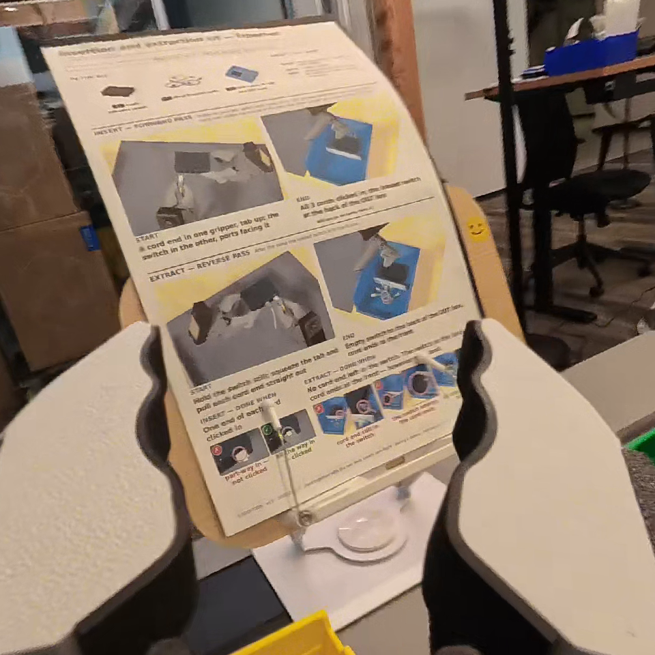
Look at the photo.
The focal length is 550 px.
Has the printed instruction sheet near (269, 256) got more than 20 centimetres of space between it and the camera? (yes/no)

Yes.

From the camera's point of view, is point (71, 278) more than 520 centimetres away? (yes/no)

No.

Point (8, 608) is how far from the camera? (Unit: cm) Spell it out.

Six centimetres.

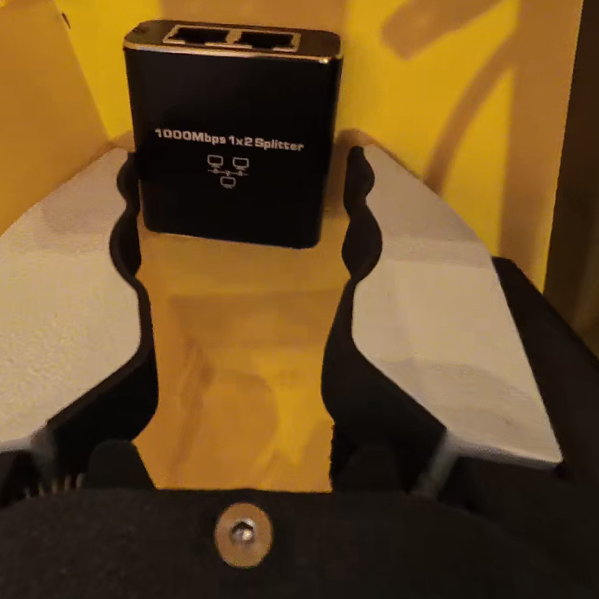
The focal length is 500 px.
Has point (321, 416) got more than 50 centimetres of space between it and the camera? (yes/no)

No.

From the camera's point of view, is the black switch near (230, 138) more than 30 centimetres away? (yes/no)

No.

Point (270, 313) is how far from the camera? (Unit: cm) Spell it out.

Twenty centimetres.

